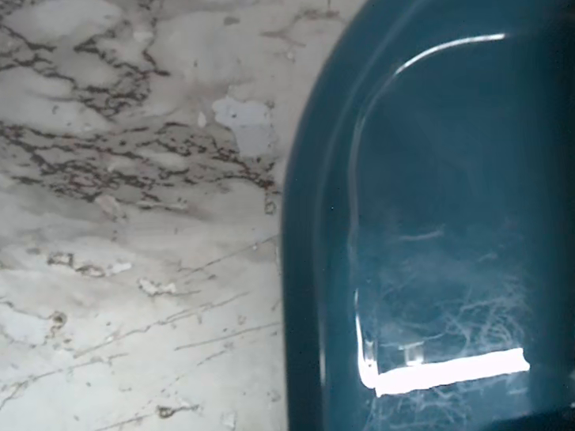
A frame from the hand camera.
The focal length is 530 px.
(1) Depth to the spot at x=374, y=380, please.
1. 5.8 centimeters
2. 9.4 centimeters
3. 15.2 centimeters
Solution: 3
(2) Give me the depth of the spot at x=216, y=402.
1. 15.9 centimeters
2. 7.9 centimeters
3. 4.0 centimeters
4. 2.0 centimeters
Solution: 1
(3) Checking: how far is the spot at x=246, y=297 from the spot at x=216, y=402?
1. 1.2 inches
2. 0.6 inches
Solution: 1
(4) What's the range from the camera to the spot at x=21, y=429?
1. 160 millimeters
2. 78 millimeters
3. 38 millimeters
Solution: 1
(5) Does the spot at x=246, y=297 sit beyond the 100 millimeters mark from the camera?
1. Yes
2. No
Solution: 1
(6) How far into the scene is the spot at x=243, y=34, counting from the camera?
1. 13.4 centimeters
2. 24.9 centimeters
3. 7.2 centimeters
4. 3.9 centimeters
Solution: 1
